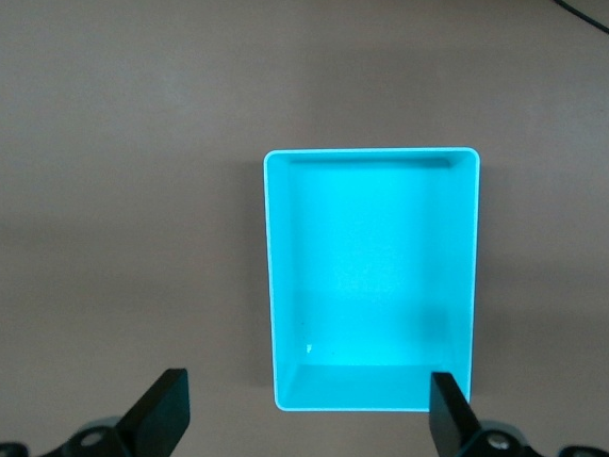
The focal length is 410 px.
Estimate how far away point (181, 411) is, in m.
0.14
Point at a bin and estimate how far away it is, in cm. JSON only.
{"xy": [371, 153], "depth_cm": 49.4}
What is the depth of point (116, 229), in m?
0.59
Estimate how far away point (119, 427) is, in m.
0.12
